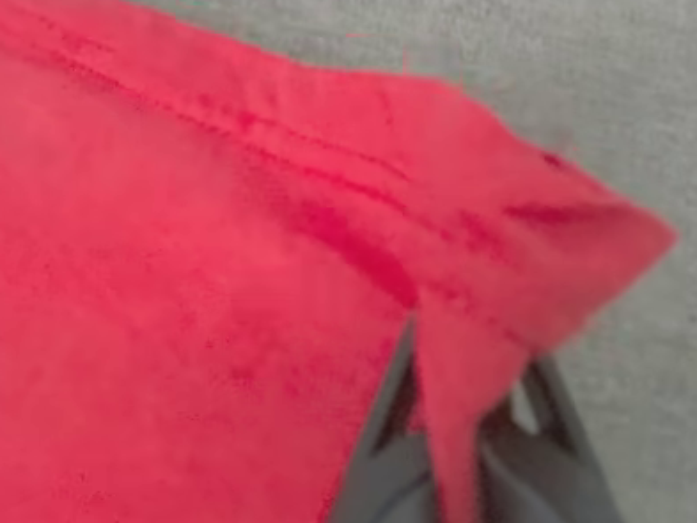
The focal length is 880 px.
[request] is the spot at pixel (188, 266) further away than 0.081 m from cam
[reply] Yep
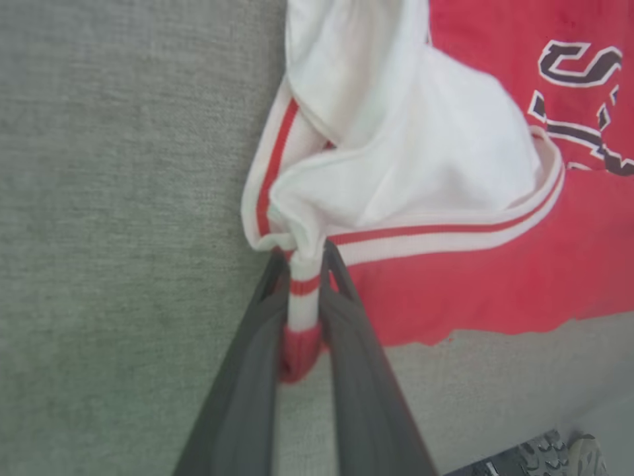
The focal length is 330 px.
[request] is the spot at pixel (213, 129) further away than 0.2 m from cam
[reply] Nope
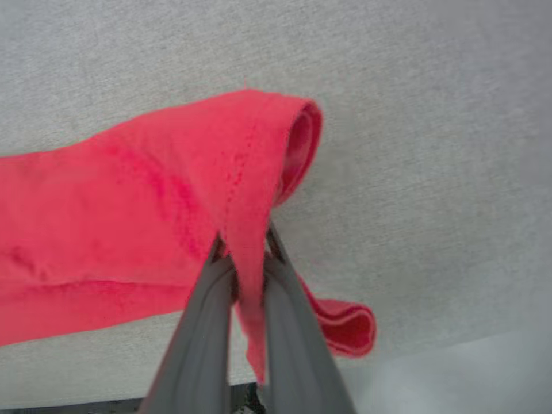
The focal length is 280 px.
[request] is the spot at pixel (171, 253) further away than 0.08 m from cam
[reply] Yep
